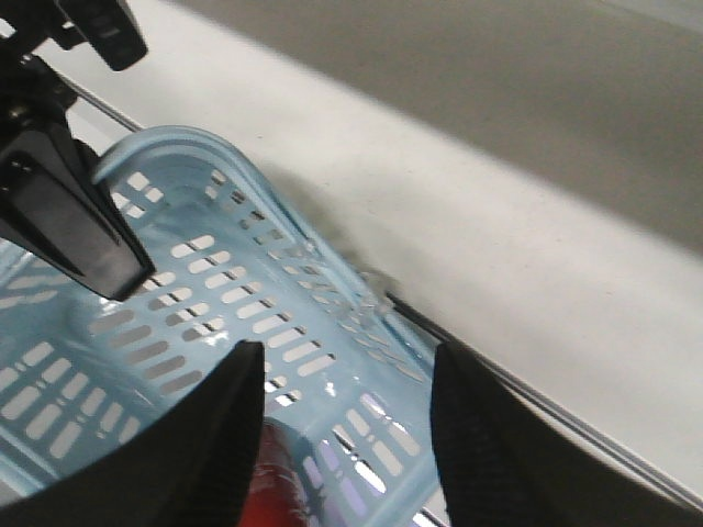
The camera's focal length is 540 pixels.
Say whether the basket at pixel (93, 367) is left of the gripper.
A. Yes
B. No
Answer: A
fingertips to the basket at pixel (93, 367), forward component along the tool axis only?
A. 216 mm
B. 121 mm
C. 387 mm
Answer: A
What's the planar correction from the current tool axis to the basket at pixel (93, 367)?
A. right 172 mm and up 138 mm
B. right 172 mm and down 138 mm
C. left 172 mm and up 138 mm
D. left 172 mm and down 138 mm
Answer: D
